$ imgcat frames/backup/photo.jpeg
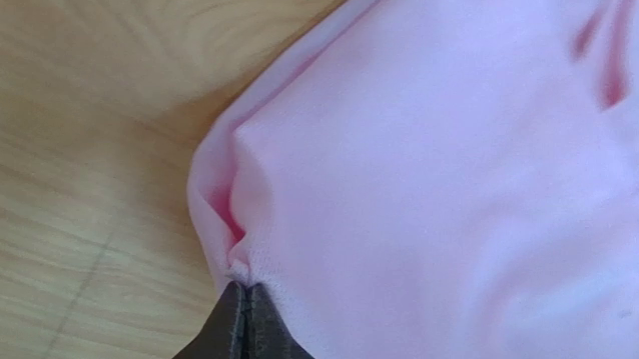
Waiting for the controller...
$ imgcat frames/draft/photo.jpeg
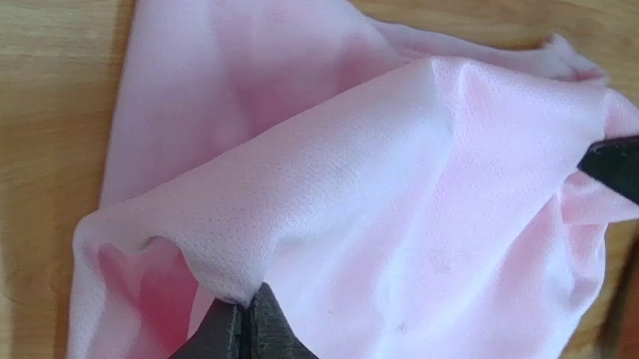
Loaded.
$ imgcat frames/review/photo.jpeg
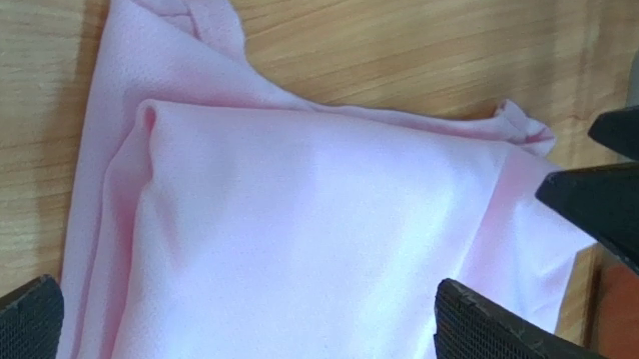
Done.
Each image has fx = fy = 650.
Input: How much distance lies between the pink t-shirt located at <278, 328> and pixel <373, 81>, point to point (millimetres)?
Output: 104
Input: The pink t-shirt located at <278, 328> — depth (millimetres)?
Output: 217
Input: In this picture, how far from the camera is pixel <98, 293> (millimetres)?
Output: 185
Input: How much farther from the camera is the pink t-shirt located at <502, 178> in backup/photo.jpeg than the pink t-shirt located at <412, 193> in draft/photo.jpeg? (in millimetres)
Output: 62
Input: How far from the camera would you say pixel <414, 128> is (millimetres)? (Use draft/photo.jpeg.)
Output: 191
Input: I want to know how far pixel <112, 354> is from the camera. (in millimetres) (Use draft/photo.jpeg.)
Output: 178
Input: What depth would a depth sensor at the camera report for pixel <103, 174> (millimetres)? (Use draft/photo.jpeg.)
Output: 184
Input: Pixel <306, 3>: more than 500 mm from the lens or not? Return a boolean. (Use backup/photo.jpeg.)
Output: false
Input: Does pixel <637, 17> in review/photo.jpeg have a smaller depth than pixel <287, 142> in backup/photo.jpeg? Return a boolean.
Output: false
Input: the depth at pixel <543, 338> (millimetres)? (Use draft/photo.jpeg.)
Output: 295
